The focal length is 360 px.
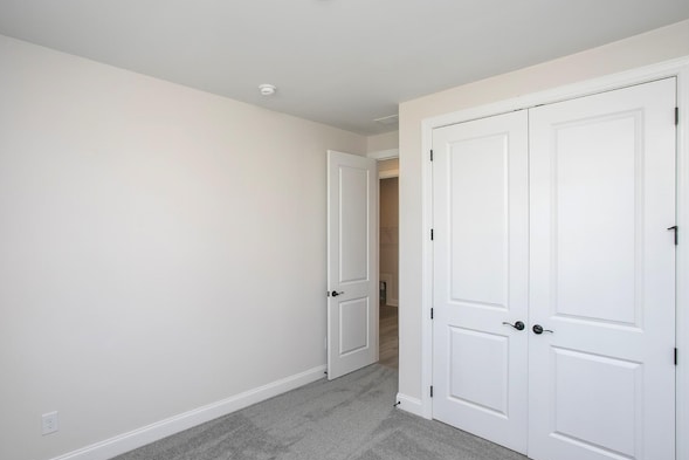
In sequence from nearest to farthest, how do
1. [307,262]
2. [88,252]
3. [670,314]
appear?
1. [670,314]
2. [88,252]
3. [307,262]

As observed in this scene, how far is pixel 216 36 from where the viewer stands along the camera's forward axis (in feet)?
6.67

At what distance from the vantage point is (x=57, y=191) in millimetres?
2190

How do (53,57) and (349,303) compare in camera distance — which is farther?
(349,303)

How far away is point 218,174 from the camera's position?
9.66 feet

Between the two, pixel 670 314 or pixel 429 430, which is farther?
pixel 429 430

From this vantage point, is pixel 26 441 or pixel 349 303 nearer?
pixel 26 441

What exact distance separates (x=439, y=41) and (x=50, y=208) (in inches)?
99.9

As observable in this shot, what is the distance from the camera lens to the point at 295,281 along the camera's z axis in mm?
3525

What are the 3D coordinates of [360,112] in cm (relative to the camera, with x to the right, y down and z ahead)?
(15, -111, 338)

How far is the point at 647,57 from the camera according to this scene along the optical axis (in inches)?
79.6

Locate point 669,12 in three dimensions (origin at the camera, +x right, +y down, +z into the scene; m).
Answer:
(1.65, -1.10, 1.83)

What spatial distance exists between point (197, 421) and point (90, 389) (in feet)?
2.73

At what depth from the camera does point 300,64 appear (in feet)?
7.83

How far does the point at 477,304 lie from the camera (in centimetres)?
267

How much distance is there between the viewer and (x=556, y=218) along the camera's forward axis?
2.31 meters

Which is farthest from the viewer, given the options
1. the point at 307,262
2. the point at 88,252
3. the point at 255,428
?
the point at 307,262

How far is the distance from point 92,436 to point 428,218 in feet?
9.12

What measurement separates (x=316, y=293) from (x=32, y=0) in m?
2.93

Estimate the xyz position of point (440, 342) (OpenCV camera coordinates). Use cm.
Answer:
(77, 90, 287)

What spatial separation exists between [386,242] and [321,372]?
434 cm

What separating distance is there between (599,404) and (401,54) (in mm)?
2445

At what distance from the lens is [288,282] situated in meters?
3.46
